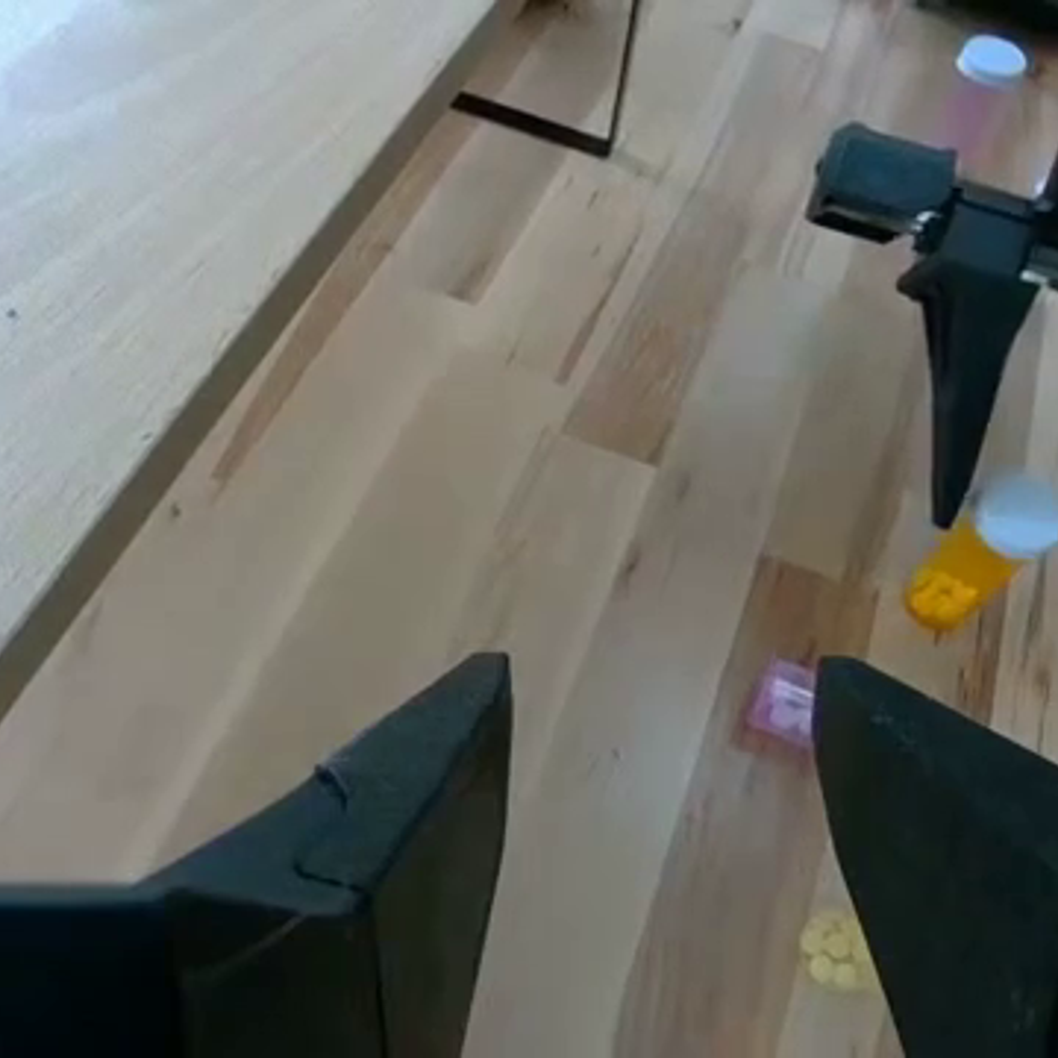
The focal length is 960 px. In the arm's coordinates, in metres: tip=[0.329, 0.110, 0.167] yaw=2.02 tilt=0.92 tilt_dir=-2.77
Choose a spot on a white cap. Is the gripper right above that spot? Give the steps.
White cap: pixel (1021, 509)
Where the gripper would land: (566, 960)
Error right in the image ≈ 0.129 m
Error up in the image ≈ 0.115 m
Image right, in the arm's axes = (cos(yaw), sin(yaw)) = (cos(2.02), sin(2.02)) = (-0.434, 0.901)
Image up, in the arm's axes = (-sin(yaw), cos(yaw)) = (-0.901, -0.434)
Move = error right × image right + error up × image up = 0.129 × (-0.434, 0.901) + 0.115 × (-0.901, -0.434) = (-0.160, 0.066) m
New position = tip + move = (0.329, 0.110) + (-0.160, 0.066) = (0.169, 0.176) m
Distance to move = √((-0.160)² + 0.066²) = 0.173 m
Lined up (within 0.02 m)? 0.173 ≥ 0.02, so no
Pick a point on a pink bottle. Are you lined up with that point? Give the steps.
Pink bottle: pixel (988, 63)
Where the gripper would land: (566, 960)
Error right in the image ≈ 0.170 m
Error up in the image ≈ 0.341 m
Image right, in the arm's axes = (cos(yaw), sin(yaw)) = (cos(2.02), sin(2.02)) = (-0.434, 0.901)
Image up, in the arm's axes = (-sin(yaw), cos(yaw)) = (-0.901, -0.434)
Move = error right × image right + error up × image up = 0.170 × (-0.434, 0.901) + 0.341 × (-0.901, -0.434) = (-0.381, 0.005) m
New position = tip + move = (0.329, 0.110) + (-0.381, 0.005) = (-0.052, 0.115) m
Distance to move = √((-0.381)² + 0.005²) = 0.381 m
Lined up (within 0.02 m)? 0.381 ≥ 0.02, so no
